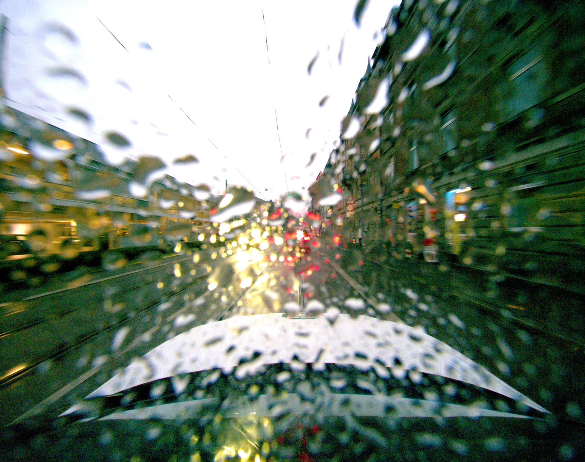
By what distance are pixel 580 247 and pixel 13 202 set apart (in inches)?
828

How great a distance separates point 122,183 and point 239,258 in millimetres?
11888

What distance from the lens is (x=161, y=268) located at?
9.26 meters

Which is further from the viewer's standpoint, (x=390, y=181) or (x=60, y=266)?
(x=390, y=181)

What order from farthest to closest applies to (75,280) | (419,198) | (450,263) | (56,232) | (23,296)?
(56,232), (419,198), (450,263), (75,280), (23,296)

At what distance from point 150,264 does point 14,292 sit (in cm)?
462

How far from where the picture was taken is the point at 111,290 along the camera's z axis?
220 inches

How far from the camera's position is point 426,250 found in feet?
32.0

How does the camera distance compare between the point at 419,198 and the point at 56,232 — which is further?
the point at 56,232

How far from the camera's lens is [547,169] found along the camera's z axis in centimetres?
586

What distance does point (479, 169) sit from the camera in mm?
8142

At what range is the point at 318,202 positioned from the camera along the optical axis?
18197mm

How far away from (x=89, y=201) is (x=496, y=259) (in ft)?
68.8

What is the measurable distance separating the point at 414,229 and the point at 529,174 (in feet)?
22.8

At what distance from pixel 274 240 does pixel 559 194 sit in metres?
12.4

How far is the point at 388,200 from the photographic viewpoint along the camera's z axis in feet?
53.9

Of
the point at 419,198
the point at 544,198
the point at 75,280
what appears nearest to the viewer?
the point at 544,198

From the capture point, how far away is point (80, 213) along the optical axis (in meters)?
13.1

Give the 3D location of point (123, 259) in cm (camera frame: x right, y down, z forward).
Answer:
(-818, 142, 1035)

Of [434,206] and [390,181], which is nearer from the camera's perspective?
[434,206]

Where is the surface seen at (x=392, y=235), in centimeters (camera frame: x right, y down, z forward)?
(635, 40, 1444)

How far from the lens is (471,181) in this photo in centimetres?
854

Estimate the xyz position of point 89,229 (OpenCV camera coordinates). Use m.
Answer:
(-14.43, -0.04, 15.24)
